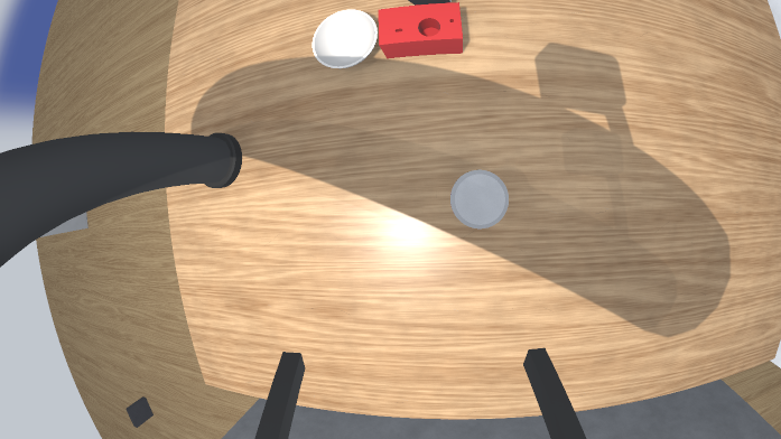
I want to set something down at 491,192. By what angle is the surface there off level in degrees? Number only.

0

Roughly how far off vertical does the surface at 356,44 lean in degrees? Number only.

90

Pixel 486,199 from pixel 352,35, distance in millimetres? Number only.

316

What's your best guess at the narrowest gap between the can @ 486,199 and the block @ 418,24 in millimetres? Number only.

168

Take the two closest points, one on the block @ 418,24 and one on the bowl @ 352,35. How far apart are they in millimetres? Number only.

6

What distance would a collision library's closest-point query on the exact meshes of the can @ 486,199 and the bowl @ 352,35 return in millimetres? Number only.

201

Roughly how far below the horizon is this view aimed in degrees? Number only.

77

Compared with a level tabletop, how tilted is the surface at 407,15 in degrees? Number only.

0

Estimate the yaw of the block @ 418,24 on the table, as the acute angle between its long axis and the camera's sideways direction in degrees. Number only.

2

